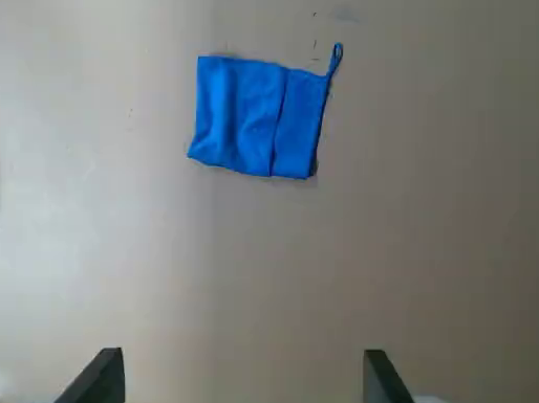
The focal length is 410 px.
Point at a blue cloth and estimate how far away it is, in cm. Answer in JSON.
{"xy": [259, 117], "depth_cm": 54.9}
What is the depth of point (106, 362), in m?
0.125
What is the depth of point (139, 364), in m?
0.629
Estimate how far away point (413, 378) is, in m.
0.619
